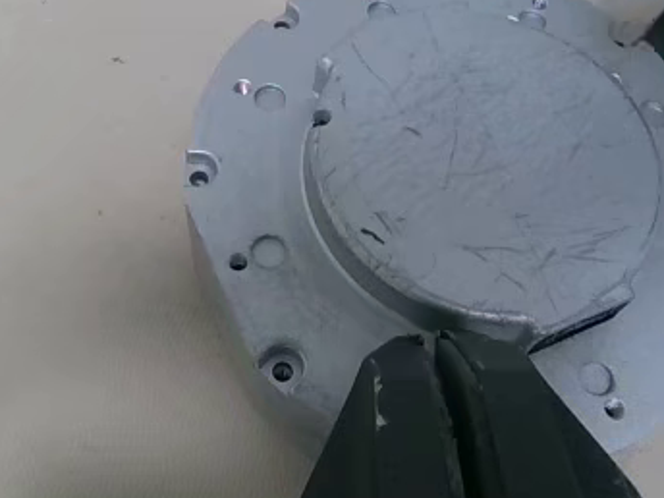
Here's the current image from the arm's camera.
Q: What depth would a depth sensor at the camera report for the spot at (72, 170)?
A: 13.9 centimetres
Q: Compute the depth of the grey lid near (471, 174) in camera coordinates.
A: 11.2 centimetres
Q: For the log: distance between the grey lid near (471, 174) and the spot at (153, 10)?
A: 8.1 centimetres
Q: Depth estimate for the spot at (56, 149), please.
A: 14.0 centimetres
Q: In this picture, how far from the camera is the spot at (510, 460)?
A: 6.6 centimetres
Q: I want to know how far the spot at (331, 35) is from the camera.
A: 12.7 centimetres
Q: whats closer to the camera the spot at (278, 292) or the spot at (122, 18)
A: the spot at (278, 292)
